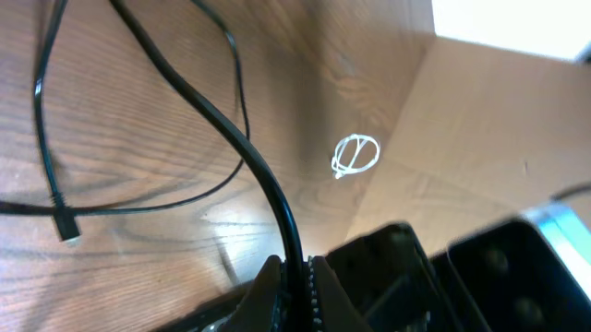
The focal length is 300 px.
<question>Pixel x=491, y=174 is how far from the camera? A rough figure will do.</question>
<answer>Estimated at 84 cm.</answer>
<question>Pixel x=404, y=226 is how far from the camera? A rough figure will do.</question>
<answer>Estimated at 16 cm.</answer>
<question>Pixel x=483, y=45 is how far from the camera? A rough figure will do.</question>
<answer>Estimated at 86 cm.</answer>
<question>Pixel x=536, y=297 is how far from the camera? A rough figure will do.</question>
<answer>Estimated at 10 cm.</answer>
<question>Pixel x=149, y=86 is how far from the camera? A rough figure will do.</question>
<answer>Estimated at 24 cm.</answer>
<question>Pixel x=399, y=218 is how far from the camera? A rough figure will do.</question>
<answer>Estimated at 94 cm.</answer>
